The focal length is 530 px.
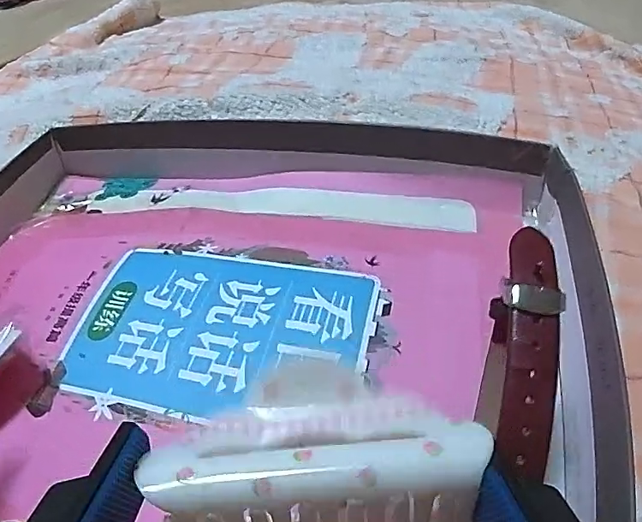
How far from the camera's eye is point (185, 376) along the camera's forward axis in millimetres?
187

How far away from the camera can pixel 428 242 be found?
243 mm

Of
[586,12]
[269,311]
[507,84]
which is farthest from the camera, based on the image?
[586,12]

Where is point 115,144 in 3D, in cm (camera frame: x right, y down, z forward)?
(-12.5, -7.3, 30.0)

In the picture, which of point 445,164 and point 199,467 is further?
point 445,164

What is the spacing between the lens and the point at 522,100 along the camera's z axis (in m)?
0.376

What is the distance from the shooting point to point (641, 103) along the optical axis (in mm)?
380

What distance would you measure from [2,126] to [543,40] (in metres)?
0.553

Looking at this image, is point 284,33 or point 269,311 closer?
point 269,311

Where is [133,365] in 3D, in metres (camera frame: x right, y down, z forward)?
(-0.072, 0.040, 0.191)

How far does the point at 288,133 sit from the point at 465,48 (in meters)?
0.286

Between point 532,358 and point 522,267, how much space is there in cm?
3.3

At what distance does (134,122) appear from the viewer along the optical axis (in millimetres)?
292

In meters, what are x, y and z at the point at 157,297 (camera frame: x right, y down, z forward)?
(-0.070, 0.015, 0.219)

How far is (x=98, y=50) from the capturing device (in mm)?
545

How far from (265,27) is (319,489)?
541 millimetres

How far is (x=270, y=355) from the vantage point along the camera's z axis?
0.194 metres

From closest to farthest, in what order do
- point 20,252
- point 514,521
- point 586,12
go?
point 514,521, point 20,252, point 586,12

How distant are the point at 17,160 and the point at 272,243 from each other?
17.1 cm

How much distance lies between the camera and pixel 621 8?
0.672 meters

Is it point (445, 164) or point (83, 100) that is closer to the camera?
point (445, 164)

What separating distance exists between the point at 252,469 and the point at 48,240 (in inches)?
8.83

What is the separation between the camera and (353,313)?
20.8cm
